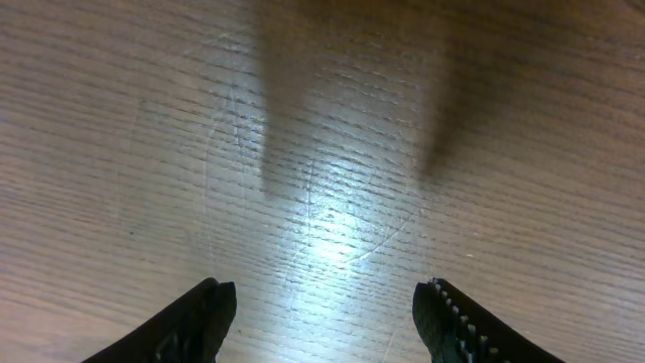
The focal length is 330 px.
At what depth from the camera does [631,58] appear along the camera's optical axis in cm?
8.9

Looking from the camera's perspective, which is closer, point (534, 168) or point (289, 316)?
point (534, 168)

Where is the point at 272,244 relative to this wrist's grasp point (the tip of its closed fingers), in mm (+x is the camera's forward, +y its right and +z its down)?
(38, -20, -8)

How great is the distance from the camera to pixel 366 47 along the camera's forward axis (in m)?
0.093

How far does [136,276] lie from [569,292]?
0.189 meters

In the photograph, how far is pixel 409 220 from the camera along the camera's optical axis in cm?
12.2

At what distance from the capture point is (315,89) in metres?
0.100

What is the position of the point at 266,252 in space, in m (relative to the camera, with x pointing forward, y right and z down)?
(0.135, -0.024, 0.029)

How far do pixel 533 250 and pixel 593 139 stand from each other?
0.152ft

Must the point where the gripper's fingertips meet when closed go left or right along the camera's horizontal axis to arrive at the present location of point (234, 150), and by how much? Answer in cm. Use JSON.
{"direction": "left", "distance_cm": 3.0}

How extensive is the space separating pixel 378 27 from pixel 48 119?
11.4 centimetres

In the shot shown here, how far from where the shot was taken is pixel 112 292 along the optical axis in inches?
6.13

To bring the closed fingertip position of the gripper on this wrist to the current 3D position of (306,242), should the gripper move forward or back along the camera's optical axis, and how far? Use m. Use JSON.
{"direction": "forward", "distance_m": 0.036}

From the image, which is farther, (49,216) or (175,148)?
(49,216)

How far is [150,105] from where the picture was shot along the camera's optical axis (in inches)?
4.17

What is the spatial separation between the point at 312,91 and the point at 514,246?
0.096m

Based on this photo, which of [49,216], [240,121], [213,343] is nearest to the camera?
[213,343]

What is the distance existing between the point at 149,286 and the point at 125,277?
0.037 feet

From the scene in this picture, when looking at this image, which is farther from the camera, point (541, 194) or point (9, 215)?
point (9, 215)

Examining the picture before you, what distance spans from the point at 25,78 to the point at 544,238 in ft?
0.616

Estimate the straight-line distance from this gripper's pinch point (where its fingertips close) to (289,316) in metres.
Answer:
0.068

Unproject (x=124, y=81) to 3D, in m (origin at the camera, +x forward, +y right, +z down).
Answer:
(0.102, -0.063, -0.032)

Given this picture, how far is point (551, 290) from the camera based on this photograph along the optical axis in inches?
5.32

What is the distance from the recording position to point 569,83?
94 millimetres

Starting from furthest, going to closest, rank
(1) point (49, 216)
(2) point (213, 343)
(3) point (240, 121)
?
(1) point (49, 216), (3) point (240, 121), (2) point (213, 343)

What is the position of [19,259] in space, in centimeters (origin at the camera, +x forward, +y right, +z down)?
(14.9, -14.0, 3.6)

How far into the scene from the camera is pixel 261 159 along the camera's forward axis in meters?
0.113
